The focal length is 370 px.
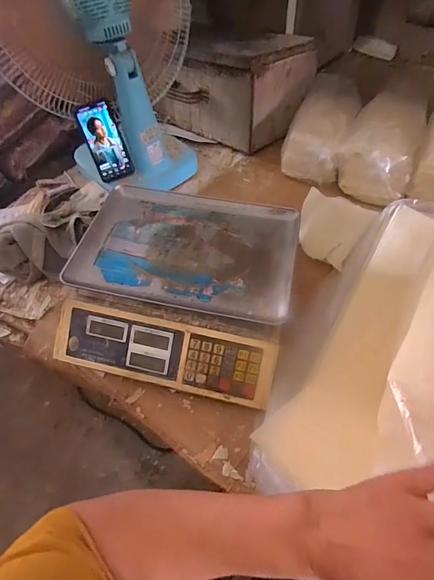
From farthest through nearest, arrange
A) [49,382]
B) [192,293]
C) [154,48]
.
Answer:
1. [49,382]
2. [154,48]
3. [192,293]

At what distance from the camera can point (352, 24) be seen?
3.808 feet

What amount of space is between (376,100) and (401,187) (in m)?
0.227

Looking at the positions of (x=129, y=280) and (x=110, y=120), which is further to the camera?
(x=110, y=120)

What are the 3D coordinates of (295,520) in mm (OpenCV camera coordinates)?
(52, 154, 246)

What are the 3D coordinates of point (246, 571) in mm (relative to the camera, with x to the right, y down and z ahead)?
(20, 188, 246)

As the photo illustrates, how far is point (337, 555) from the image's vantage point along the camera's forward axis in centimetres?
22.6

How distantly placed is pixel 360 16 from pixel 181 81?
0.660 metres

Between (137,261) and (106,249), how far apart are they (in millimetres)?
55

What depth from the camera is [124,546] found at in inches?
10.67

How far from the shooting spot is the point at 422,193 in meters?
0.710

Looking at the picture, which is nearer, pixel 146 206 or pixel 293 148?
pixel 146 206

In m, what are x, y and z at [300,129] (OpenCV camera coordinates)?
(0.181, -0.348, 0.800)

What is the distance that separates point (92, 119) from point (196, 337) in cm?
52.2

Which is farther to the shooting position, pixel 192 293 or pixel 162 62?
pixel 162 62

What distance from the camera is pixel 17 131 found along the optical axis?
1.564 meters

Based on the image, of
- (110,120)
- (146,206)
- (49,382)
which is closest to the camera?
(146,206)

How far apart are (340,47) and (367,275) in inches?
39.82

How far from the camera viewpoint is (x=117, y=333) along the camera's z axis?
1.788 ft

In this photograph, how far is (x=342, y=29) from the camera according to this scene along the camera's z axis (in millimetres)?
1182

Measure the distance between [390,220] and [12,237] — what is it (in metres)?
0.673

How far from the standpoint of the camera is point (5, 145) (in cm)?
152.8

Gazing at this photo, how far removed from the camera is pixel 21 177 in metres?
1.617
